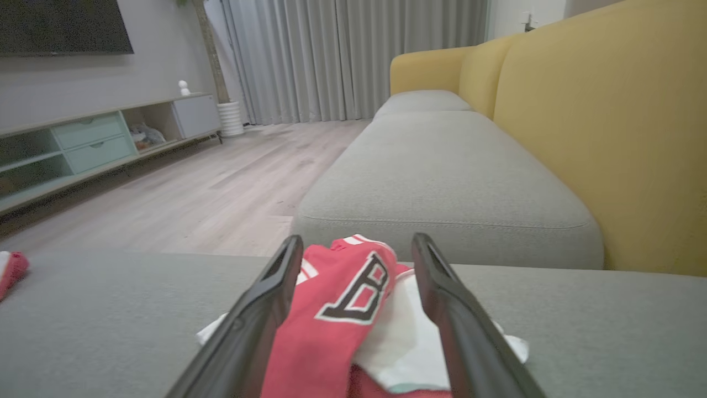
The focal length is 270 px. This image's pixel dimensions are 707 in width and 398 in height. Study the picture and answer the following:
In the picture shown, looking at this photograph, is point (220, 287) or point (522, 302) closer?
point (522, 302)

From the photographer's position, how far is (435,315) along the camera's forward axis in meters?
0.08

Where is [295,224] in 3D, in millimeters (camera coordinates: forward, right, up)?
(537, -116, -5)

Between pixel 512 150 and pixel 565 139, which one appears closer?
pixel 565 139

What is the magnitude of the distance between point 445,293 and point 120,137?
245.4 cm

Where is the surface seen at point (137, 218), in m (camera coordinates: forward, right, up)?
(1.370, -1.111, 0.016)

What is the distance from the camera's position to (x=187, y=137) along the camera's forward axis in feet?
7.73

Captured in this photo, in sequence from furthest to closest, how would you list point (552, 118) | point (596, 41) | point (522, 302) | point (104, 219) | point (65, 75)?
1. point (65, 75)
2. point (104, 219)
3. point (552, 118)
4. point (596, 41)
5. point (522, 302)

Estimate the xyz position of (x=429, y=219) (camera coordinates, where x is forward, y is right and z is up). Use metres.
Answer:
(0.463, 0.129, 0.004)

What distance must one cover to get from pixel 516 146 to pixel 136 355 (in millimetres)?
864

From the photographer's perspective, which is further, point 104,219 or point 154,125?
point 154,125

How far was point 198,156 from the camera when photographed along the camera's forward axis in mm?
2411

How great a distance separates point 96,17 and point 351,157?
245.9cm

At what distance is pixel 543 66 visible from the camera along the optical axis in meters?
0.75

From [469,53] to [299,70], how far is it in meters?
2.13

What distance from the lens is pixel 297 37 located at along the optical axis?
3129 mm

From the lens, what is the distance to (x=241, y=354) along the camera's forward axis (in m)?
0.06

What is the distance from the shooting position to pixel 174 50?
2.52 meters

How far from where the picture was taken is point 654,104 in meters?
0.36

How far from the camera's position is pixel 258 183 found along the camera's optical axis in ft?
5.43

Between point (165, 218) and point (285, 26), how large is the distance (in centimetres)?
284.1

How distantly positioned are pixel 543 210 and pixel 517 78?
764 millimetres

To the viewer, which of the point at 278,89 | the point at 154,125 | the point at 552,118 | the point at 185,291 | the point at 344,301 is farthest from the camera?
the point at 278,89
